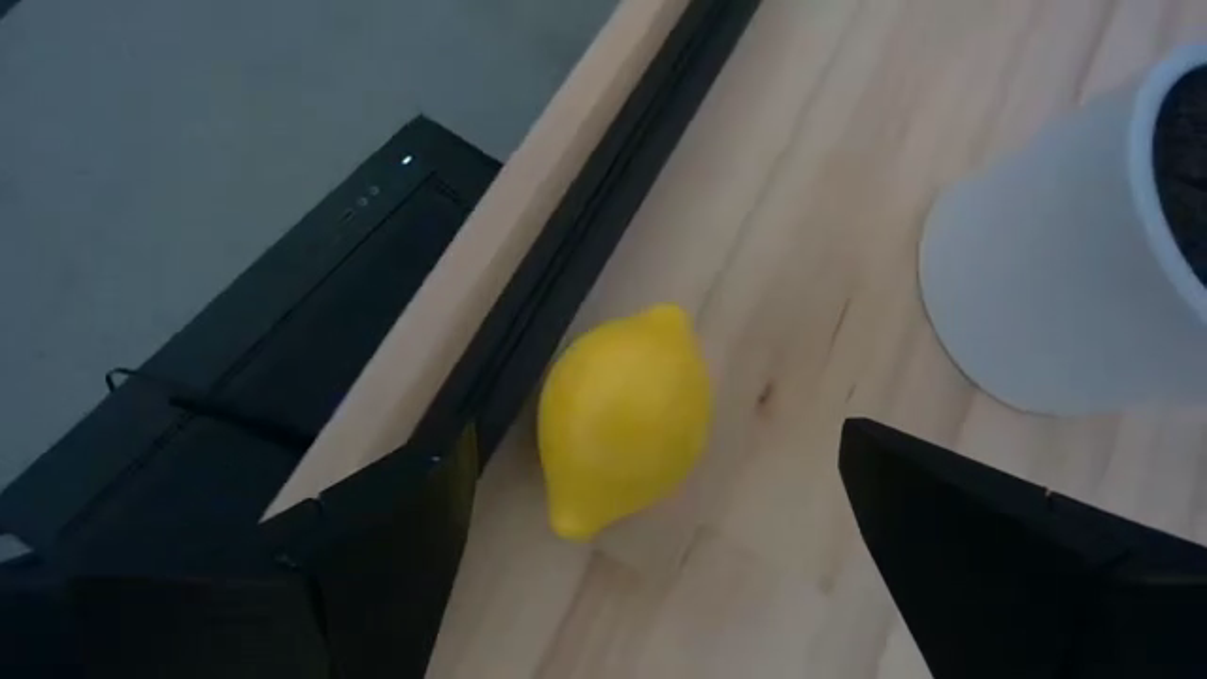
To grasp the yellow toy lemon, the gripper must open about 4.3 cm.
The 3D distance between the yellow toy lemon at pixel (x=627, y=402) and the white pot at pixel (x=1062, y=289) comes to 12.2 cm.
